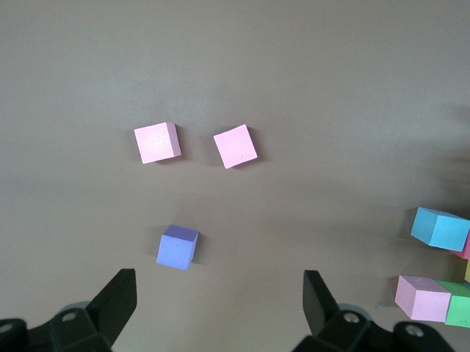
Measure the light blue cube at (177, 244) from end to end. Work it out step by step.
Physical span: about 7.6 cm
Opposite edges: (172, 266), (182, 228)
Span in the image = sqrt((182 - 172)^2 + (266 - 228)^2) = 39 px
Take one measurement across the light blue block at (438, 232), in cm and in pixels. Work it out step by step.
Physical span: about 6.3 cm
Opposite edges: (435, 246), (445, 212)
Span in the image = sqrt((445 - 435)^2 + (246 - 212)^2) = 35 px
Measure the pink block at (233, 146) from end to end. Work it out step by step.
Physical span: about 5.9 cm
Opposite edges: (219, 152), (251, 140)
Span in the image = sqrt((251 - 219)^2 + (152 - 140)^2) = 34 px
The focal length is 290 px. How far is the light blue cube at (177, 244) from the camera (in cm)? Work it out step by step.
Depth = focal length * physical span / span in the image = 290 * 7.6 / 39 = 56.5 cm
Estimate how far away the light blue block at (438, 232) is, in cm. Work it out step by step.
Depth = focal length * physical span / span in the image = 290 * 6.3 / 35 = 52.2 cm
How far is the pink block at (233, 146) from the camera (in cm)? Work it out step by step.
Depth = focal length * physical span / span in the image = 290 * 5.9 / 34 = 50.3 cm
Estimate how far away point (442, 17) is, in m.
0.511
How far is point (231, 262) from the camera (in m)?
0.593
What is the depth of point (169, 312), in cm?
61.5
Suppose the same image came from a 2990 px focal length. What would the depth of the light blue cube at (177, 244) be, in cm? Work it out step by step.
Depth = focal length * physical span / span in the image = 2990 * 7.6 / 39 = 582.7 cm
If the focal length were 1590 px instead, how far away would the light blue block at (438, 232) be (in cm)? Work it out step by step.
Depth = focal length * physical span / span in the image = 1590 * 6.3 / 35 = 286.2 cm
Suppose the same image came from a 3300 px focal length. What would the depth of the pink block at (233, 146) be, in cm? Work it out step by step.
Depth = focal length * physical span / span in the image = 3300 * 5.9 / 34 = 572.6 cm
